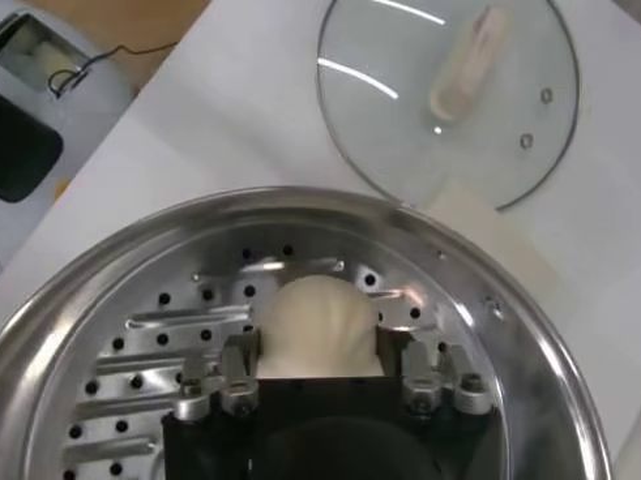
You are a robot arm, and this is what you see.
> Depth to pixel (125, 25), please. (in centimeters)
111.6
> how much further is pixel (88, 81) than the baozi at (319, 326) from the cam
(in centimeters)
68.1
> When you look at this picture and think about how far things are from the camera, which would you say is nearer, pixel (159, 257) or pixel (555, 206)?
pixel (159, 257)
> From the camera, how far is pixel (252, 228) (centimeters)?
24.7
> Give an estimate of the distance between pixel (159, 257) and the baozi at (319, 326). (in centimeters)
10.1
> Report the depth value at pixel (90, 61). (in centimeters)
91.8
